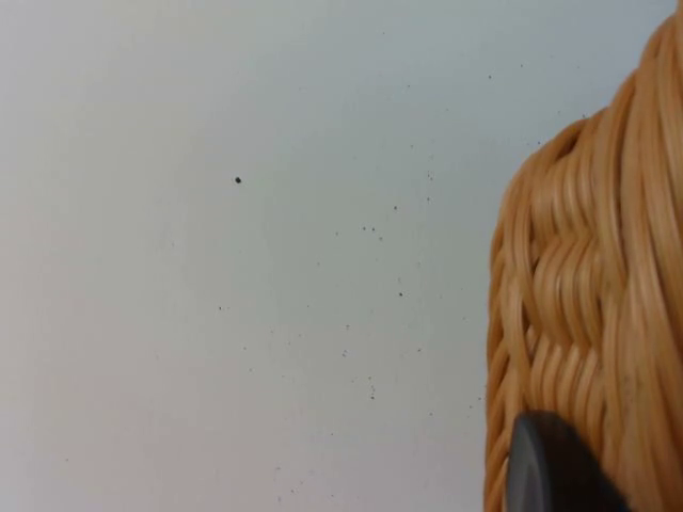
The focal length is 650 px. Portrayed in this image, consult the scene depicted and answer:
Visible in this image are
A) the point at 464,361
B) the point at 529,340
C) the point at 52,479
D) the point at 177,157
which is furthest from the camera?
the point at 464,361

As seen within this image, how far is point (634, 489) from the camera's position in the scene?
0.086 metres

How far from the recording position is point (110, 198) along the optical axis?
9.85 inches

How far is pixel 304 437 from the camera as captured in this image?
0.883 feet

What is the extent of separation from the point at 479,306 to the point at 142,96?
0.601 feet

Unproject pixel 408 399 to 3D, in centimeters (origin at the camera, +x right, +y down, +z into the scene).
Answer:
(2.8, 6.0, 29.6)

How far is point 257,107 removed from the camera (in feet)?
0.946

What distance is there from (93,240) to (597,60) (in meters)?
0.324

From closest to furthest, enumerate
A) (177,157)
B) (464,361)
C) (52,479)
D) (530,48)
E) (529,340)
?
(529,340) < (52,479) < (177,157) < (464,361) < (530,48)

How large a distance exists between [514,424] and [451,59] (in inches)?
10.80

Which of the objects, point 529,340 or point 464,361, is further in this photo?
point 464,361

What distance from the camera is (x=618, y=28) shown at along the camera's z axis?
42.9 cm

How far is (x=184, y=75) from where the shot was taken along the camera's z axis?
27.4cm

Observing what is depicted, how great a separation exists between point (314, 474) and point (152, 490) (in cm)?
6.5

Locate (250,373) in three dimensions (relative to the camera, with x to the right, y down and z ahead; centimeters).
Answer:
(-3.8, 4.3, 26.3)

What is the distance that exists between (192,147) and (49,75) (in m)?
0.058

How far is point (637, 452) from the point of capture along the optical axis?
83 mm

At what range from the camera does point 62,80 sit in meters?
0.250

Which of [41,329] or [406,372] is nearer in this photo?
[41,329]

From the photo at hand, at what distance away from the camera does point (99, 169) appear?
0.251 metres

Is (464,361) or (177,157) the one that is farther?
(464,361)

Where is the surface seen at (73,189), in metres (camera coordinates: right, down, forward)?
(-0.101, -0.029, 0.244)

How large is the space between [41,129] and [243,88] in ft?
0.279
